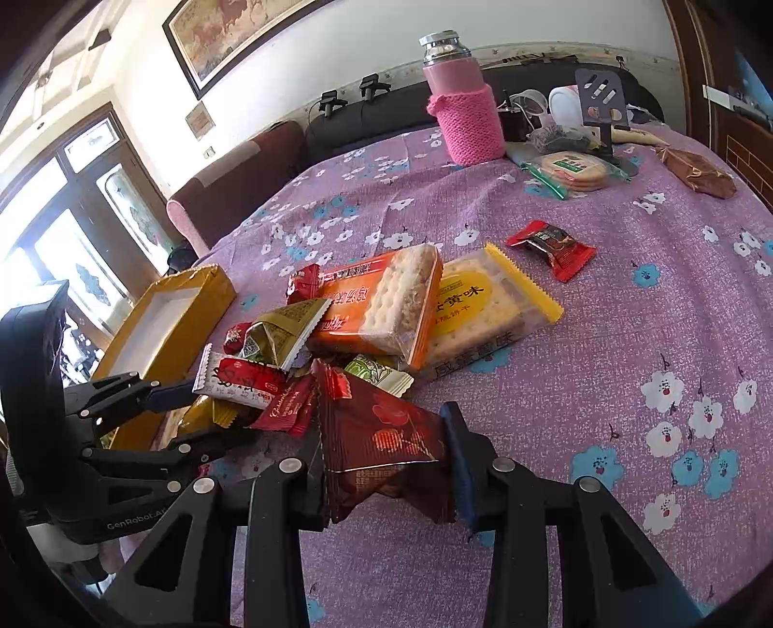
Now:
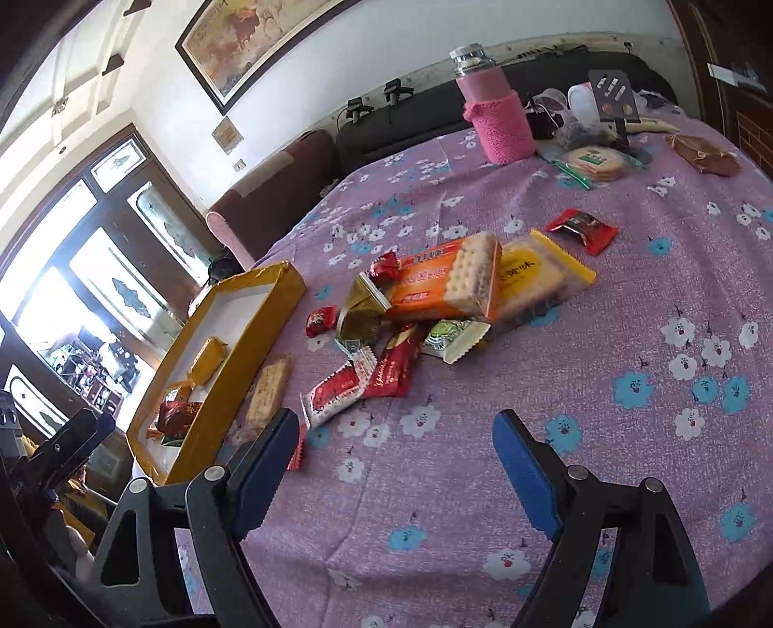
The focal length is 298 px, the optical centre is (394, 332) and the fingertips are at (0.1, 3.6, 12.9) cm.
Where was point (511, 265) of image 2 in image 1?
[454, 290]
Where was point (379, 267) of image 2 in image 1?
[295, 283]
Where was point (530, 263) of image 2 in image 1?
[478, 289]
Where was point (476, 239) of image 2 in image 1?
[409, 254]
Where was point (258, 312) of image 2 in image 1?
[181, 319]
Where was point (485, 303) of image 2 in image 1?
[409, 344]
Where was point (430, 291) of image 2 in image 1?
[346, 319]
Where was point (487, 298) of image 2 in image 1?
[412, 338]
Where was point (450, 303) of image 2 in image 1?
[367, 339]
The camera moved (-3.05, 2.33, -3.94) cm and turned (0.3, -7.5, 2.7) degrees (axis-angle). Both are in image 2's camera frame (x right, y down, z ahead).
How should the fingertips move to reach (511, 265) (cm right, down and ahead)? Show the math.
Match in image 1: (454, 290)
Lens distortion: too large to triangulate
Depth ~ 20.2 cm
Right of the camera ~ 8.6 cm
Down from the camera ~ -4.9 cm
Offset = (right, down, depth) - fingertips = (8.6, -4.9, 20.2) - (0.1, 3.6, 12.9) = (8.5, -8.5, 7.3) cm
Between the fingers? no
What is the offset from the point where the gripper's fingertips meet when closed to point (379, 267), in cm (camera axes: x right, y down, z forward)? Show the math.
Match in image 1: (295, 283)
Lens distortion: too large to triangulate
Depth ~ 23.9 cm
Right of the camera = (x - centre x) * depth / focal length = (379 - 394) * 23.9 / 298 = -1.2 cm
Down from the camera = (y - centre y) * depth / focal length = (267 - 332) * 23.9 / 298 = -5.2 cm
Offset = (right, down, depth) - fingertips = (-1.2, -5.2, 23.9) - (0.1, 3.6, 12.9) = (-1.3, -8.8, 11.0) cm
Between the fingers? no
